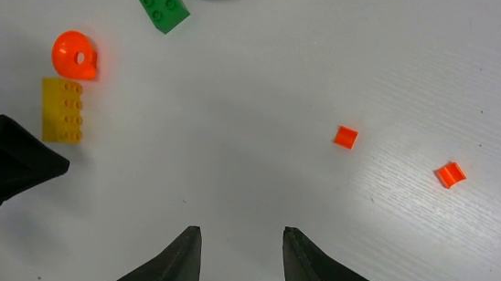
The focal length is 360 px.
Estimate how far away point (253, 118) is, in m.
0.329
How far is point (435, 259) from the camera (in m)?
0.297
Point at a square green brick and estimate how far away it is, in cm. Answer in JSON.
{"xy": [165, 8], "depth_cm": 32.7}
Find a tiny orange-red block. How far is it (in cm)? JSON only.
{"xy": [449, 173], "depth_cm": 28.8}
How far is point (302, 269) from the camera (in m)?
0.101
